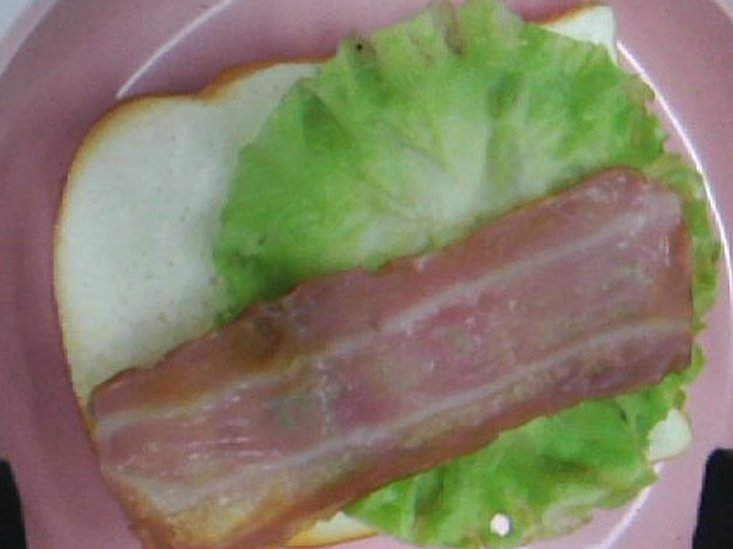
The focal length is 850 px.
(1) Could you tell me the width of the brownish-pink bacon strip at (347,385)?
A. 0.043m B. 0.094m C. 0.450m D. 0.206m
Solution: A.
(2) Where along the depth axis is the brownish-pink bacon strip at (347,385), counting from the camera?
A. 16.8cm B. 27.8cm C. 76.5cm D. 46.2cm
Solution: A.
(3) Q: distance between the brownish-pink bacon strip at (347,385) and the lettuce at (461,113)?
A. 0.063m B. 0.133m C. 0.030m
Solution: A.
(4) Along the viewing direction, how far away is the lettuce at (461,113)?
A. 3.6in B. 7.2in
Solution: B.
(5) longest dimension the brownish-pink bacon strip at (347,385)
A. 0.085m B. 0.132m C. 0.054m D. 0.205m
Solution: B.
